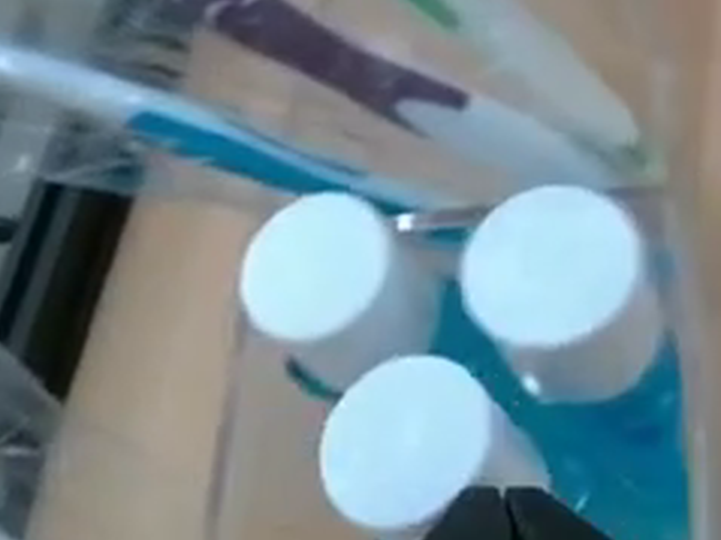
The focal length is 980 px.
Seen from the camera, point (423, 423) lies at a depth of 115 mm.
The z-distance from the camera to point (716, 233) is 215 mm.
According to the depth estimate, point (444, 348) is 136 mm from the camera.
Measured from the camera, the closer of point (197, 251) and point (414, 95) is point (414, 95).
